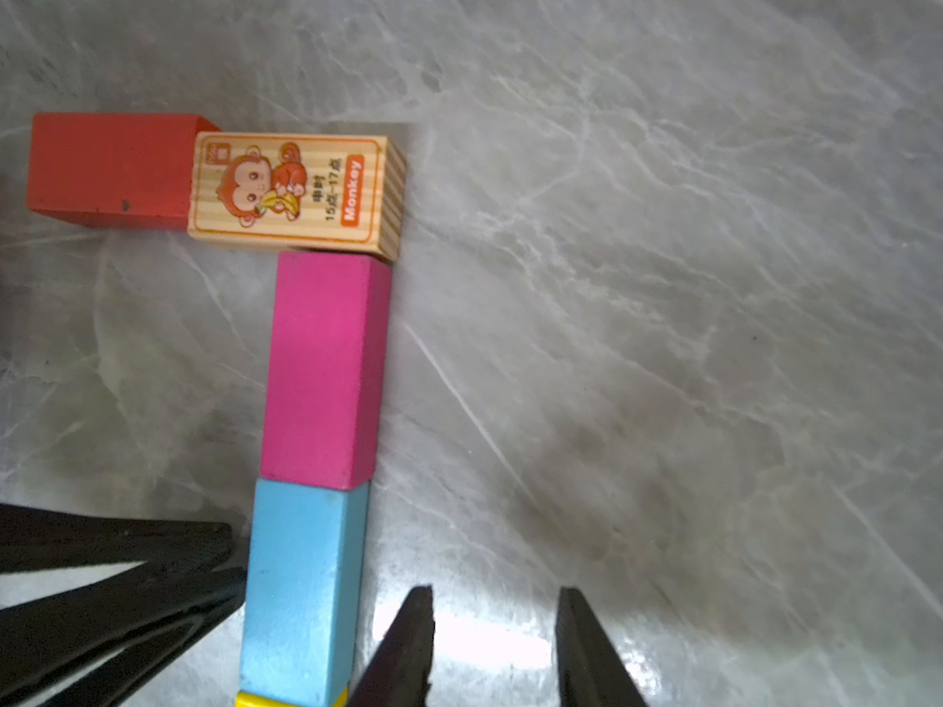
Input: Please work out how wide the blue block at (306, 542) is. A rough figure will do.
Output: 3 cm
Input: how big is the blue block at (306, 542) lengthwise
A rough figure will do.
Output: 6 cm
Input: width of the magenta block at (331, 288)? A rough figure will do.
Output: 3 cm
